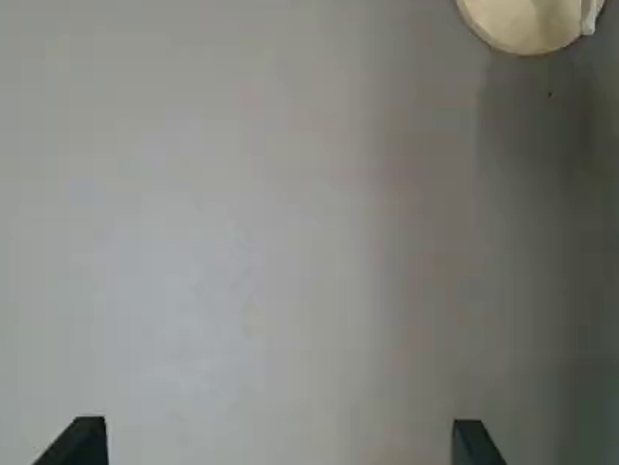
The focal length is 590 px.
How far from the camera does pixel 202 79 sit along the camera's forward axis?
0.576m

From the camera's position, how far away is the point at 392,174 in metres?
0.590

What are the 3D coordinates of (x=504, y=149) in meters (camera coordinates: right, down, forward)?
(0.196, -0.084, 0.588)

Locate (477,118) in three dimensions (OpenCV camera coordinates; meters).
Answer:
(0.167, -0.113, 0.583)

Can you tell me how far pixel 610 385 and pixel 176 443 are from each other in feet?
1.542

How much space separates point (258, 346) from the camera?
613 millimetres

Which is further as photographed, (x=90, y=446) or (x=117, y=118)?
(x=117, y=118)

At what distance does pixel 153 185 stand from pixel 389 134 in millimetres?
241

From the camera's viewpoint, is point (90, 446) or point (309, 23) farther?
point (309, 23)

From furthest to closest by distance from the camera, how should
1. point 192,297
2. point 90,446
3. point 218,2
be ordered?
point 192,297 > point 218,2 > point 90,446

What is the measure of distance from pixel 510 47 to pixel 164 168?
359 mm

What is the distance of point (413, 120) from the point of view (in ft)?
1.913

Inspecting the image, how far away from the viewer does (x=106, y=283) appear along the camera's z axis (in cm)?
60.2

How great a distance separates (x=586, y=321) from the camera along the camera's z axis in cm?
61.3

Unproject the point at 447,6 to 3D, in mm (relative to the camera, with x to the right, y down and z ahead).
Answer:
(134, -219, 569)

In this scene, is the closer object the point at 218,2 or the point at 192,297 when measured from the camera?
the point at 218,2

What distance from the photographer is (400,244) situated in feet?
1.968

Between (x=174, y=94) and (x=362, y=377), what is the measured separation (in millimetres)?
347

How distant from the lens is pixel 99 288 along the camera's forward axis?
1.978 ft

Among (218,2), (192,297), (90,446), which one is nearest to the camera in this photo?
(90,446)

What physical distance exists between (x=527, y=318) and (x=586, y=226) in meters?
0.113

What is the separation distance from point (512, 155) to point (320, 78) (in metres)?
0.207

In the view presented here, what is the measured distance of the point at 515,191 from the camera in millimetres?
593
